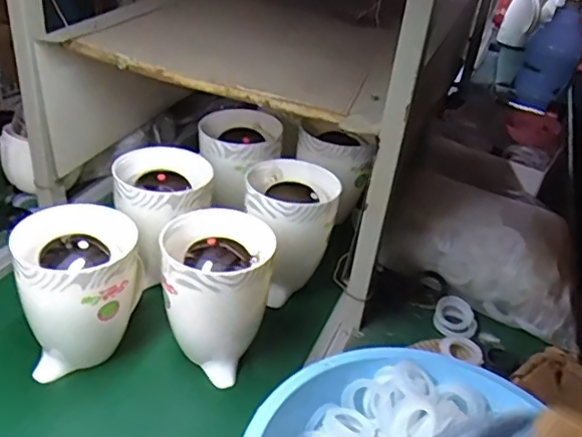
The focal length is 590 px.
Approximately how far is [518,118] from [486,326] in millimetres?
608

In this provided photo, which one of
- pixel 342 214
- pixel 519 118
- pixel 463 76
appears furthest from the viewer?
pixel 463 76

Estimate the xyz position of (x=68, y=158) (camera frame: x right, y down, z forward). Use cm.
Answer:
(-40.6, -10.9, 107.4)

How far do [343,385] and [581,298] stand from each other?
0.804m

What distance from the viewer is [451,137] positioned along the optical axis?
1.306 meters

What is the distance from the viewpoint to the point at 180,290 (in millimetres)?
727

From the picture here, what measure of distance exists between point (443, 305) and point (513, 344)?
0.123 m

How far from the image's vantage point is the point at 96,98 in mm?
1100

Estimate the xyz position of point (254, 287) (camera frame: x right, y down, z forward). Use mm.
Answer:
(-46, 86, 736)

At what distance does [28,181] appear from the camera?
1.080 metres

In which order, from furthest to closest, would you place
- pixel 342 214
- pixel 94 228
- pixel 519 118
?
pixel 519 118, pixel 342 214, pixel 94 228

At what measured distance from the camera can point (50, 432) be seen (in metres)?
0.766

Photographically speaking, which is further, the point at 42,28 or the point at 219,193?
the point at 219,193

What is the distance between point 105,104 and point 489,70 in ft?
3.735

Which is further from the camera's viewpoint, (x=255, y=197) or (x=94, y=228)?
(x=255, y=197)

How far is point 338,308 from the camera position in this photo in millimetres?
951

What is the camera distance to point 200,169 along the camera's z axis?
0.945 metres

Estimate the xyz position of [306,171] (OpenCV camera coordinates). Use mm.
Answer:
(26, -78, 987)

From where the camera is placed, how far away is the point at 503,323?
974 millimetres

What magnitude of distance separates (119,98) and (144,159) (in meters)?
0.320

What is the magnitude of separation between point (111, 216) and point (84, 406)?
0.846ft

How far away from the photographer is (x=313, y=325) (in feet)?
3.187

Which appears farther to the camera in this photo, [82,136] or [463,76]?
[463,76]
